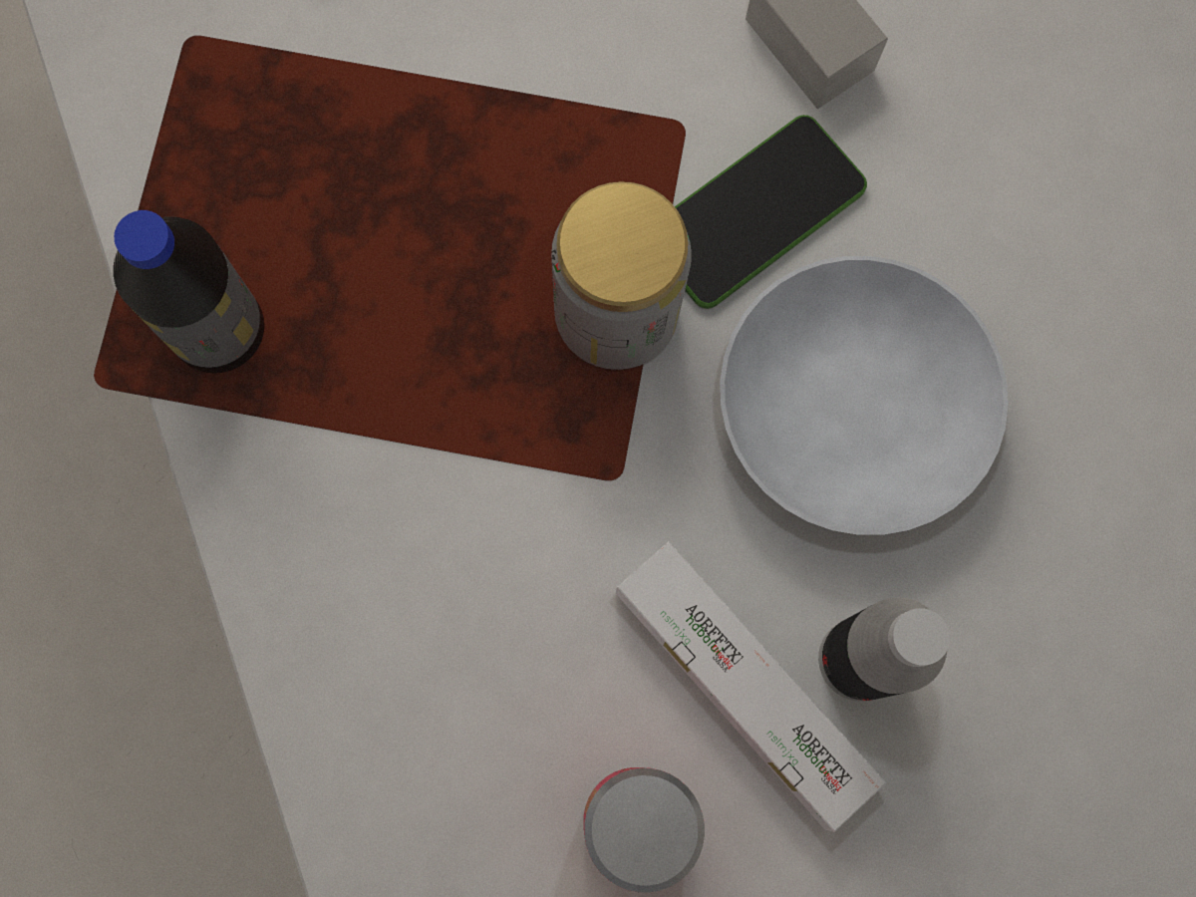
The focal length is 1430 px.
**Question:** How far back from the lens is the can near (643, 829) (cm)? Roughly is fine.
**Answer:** Estimated at 78 cm.

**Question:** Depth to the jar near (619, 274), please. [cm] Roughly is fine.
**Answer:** Looks like 83 cm.

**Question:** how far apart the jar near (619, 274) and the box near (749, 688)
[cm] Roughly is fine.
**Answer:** Straight line: 27 cm.

